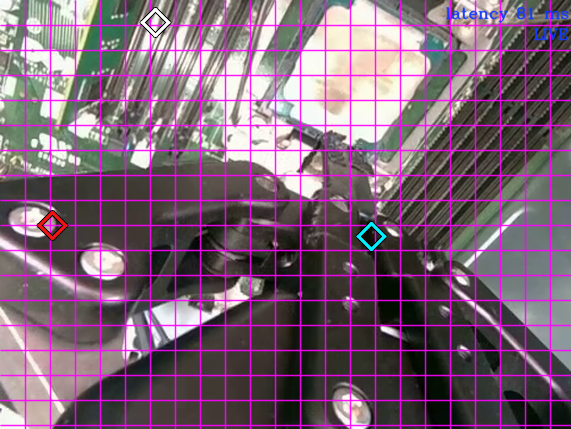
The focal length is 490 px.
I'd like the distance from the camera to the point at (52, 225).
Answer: Approx. 71 mm.
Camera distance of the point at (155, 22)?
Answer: Approx. 169 mm.
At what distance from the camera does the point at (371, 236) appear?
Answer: Approx. 123 mm.
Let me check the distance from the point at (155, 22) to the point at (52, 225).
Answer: Approx. 120 mm.
